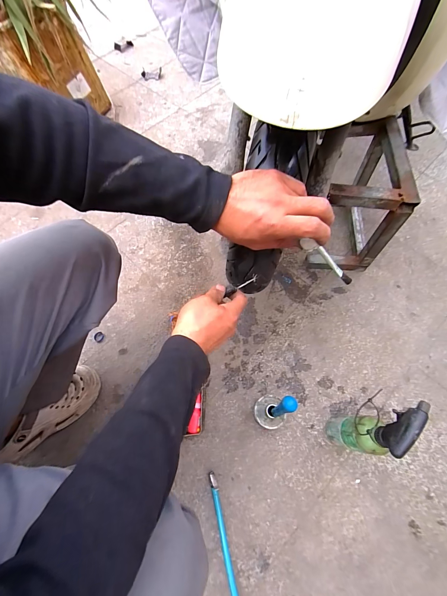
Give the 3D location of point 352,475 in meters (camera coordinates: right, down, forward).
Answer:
(0.275, 0.378, 0.574)

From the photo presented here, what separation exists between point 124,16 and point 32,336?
169.5cm

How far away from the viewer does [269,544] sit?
53.6cm

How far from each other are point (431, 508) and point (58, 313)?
0.79m

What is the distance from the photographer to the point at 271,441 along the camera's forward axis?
607mm

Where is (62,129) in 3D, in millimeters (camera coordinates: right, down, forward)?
(-153, -159, 254)

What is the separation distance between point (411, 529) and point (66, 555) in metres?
0.65

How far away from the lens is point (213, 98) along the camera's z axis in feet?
3.73

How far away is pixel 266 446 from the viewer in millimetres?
604

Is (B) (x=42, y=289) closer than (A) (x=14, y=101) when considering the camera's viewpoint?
No

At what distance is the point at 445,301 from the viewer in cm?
71.0

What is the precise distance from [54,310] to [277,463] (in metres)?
0.54

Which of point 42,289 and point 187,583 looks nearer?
point 187,583

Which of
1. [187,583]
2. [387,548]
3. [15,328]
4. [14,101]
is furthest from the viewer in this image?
[387,548]

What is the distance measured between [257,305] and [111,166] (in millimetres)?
533

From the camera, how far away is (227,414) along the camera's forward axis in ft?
2.09

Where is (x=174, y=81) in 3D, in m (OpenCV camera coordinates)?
(-0.222, -0.973, 1.210)

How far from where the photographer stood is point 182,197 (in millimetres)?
300

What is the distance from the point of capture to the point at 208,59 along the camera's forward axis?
28.70 inches

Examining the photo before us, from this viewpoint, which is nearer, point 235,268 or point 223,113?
point 235,268

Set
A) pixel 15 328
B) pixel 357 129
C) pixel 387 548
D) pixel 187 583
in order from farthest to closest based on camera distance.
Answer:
1. pixel 357 129
2. pixel 387 548
3. pixel 15 328
4. pixel 187 583

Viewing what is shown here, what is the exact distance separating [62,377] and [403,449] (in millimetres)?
636

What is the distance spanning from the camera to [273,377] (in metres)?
0.67
